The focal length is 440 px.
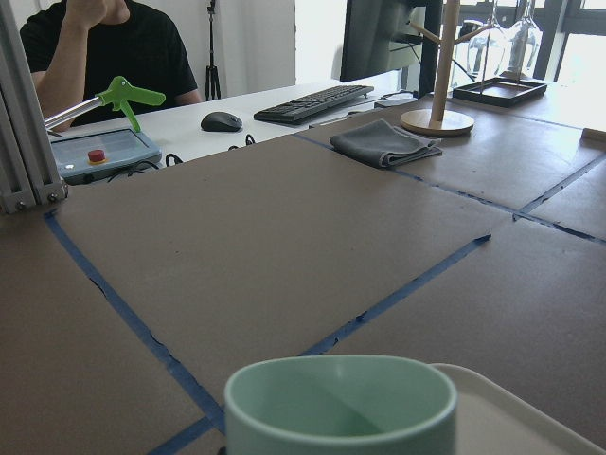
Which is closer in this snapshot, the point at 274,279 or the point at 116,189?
the point at 274,279

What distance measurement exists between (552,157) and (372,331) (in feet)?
1.582

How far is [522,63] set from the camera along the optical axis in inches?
41.01

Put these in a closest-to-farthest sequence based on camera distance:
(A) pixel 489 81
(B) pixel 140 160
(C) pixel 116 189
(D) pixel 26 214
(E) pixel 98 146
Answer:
1. (D) pixel 26 214
2. (C) pixel 116 189
3. (B) pixel 140 160
4. (E) pixel 98 146
5. (A) pixel 489 81

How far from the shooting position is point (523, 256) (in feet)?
1.362

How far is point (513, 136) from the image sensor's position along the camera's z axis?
0.739 meters

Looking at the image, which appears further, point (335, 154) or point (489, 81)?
point (489, 81)

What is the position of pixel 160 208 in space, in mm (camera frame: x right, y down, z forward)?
(-166, -26, 512)

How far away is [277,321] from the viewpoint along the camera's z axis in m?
0.338

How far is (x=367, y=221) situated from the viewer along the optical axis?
1.575ft

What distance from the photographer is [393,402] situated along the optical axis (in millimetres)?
169

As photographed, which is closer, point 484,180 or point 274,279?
point 274,279

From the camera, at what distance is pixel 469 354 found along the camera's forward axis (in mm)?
307

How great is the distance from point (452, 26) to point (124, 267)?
1.992 ft

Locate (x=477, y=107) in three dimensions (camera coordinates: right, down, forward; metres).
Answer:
(0.359, -0.253, 0.909)

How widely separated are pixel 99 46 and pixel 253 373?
1.271 meters

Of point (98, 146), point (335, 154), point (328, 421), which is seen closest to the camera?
point (328, 421)

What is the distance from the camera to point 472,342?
0.317 meters

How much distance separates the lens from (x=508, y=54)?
105.0cm

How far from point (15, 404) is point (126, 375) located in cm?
6.6

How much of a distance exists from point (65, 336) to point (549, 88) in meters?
1.155

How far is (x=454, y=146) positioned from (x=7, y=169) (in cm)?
60.0

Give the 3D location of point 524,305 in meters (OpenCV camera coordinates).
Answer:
(0.177, 0.060, 0.353)
